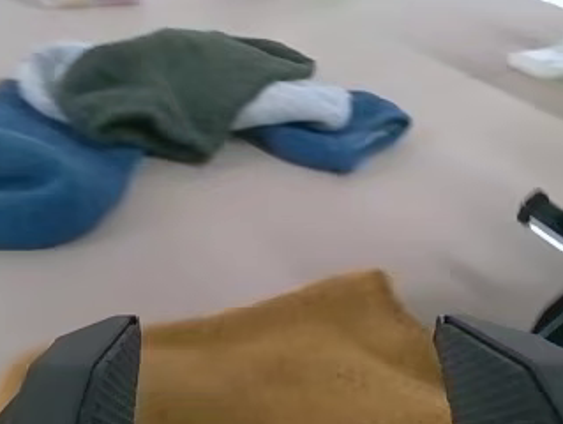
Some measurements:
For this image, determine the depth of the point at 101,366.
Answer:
7.8cm.
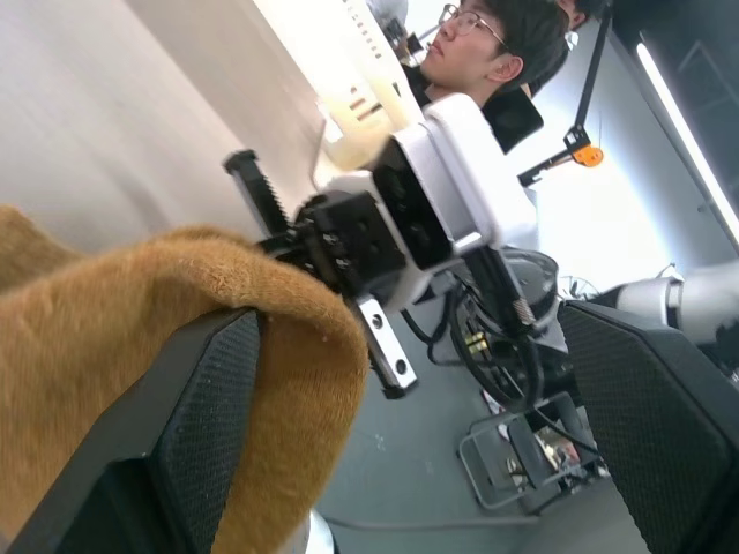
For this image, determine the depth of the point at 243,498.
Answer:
10.3cm.
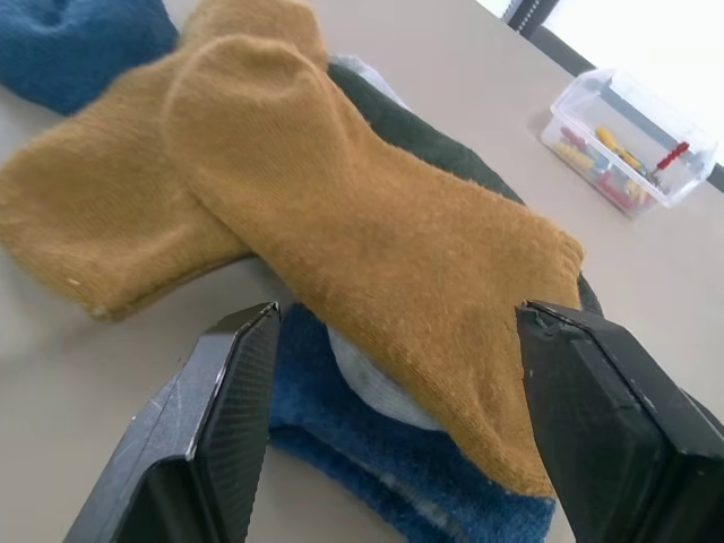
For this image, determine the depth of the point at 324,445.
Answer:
12.2cm.
